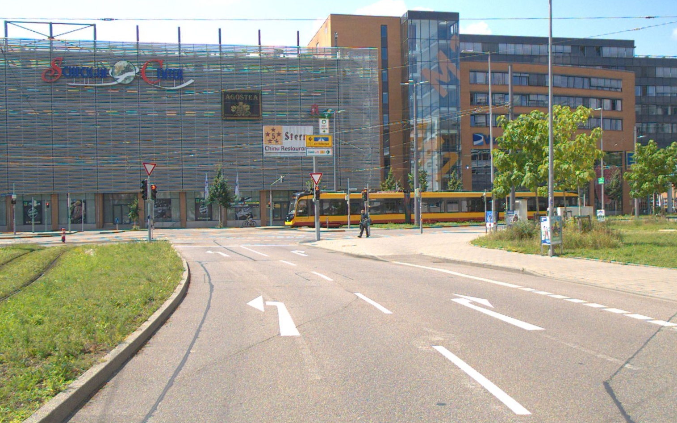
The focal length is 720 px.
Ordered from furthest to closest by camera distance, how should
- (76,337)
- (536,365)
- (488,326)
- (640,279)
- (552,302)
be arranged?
(640,279)
(552,302)
(488,326)
(76,337)
(536,365)

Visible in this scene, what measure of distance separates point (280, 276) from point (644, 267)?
9.41 m

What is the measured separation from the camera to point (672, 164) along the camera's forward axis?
176ft

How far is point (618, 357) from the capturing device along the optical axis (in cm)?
785

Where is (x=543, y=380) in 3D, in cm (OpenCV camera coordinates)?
(191, 150, 669)

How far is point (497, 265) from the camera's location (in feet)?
70.1

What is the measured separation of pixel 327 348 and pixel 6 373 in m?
3.43

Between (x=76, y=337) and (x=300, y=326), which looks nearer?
(x=76, y=337)

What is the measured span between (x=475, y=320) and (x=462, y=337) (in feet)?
4.54

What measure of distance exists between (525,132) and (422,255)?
9941mm

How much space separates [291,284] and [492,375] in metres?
10.2

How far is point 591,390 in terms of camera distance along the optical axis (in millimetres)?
6275

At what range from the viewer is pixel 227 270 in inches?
851

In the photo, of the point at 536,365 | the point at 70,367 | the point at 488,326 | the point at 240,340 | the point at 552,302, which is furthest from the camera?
the point at 552,302

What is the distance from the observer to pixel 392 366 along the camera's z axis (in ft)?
24.4

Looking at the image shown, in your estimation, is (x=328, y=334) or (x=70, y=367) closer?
(x=70, y=367)

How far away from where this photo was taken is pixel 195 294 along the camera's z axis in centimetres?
1464

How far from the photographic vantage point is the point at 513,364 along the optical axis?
24.4 feet

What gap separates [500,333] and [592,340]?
117 centimetres

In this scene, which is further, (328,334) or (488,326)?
(488,326)

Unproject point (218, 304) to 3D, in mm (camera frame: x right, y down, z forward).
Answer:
(-2157, 1591, 12928)

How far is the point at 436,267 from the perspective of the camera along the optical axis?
884 inches

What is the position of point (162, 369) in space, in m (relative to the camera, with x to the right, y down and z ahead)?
(-1.78, 1.52, 7.31)
